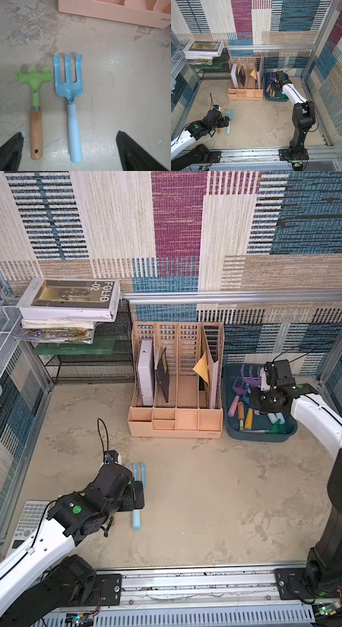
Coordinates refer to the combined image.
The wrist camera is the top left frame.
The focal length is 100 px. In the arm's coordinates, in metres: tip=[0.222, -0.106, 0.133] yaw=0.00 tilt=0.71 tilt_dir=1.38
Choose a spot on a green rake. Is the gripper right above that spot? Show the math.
Green rake: at (35, 112)
Spot straight below the gripper: (63, 120)
Offset right in the image ~ -0.054 m
Offset up in the image ~ 0.017 m
Image right, in the arm's axes = (cos(yaw), sin(yaw)) = (cos(0.00), sin(0.00)) = (1.000, 0.000)
Image up, in the arm's axes = (-sin(yaw), cos(yaw)) = (0.000, 1.000)
Move = offset right * image right + offset up * image up = -0.054 * (1.000, 0.000) + 0.017 * (0.000, 1.000) = (-0.054, 0.017) m
New position = tip + move = (0.222, -0.106) + (-0.054, 0.017) = (0.168, -0.089) m
Distance to move = sqrt((-0.054)**2 + 0.017**2) = 0.057 m
Lined up (within 0.02 m)? 0.057 >= 0.02, so no
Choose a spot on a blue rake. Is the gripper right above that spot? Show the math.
Blue rake: at (72, 103)
Spot straight below the gripper: (63, 120)
Offset right in the image ~ 0.018 m
Offset up in the image ~ 0.033 m
Image right, in the arm's axes = (cos(yaw), sin(yaw)) = (cos(0.00), sin(0.00)) = (1.000, 0.000)
Image up, in the arm's axes = (-sin(yaw), cos(yaw)) = (0.000, 1.000)
Move = offset right * image right + offset up * image up = 0.018 * (1.000, 0.000) + 0.033 * (0.000, 1.000) = (0.018, 0.033) m
New position = tip + move = (0.222, -0.106) + (0.018, 0.033) = (0.240, -0.073) m
Distance to move = sqrt(0.018**2 + 0.033**2) = 0.038 m
Lined up (within 0.02 m)? 0.038 >= 0.02, so no
